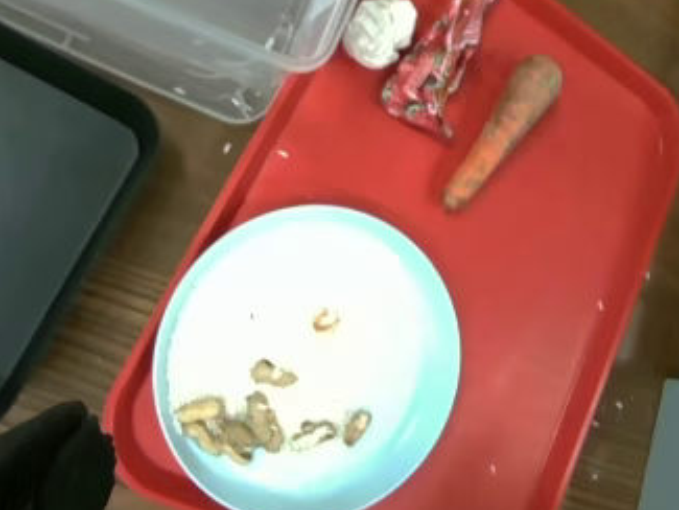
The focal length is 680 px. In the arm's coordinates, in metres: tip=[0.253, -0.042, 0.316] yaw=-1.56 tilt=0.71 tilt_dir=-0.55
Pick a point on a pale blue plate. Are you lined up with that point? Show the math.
Pale blue plate: pixel (295, 490)
Where the gripper would land if lowered straight down: (199, 321)
Gap right in the image ≈ 0.058 m
Gap up in the image ≈ -0.099 m
Image right, in the arm's axes = (cos(yaw), sin(yaw)) = (cos(-1.56), sin(-1.56)) = (0.011, -1.000)
Image up, in the arm's axes = (-sin(yaw), cos(yaw)) = (1.000, 0.011)
Move = gap right · image right + gap up · image up = 0.058 · (0.011, -1.000) + (-0.099) · (1.000, 0.011) = (-0.098, -0.059) m
New position = tip + move = (0.253, -0.042) + (-0.098, -0.059) = (0.155, -0.101) m
Distance to move = √((-0.098)² + (-0.059)²) = 0.114 m
Lined up (within 0.02 m)? 0.114 ≥ 0.02, so no
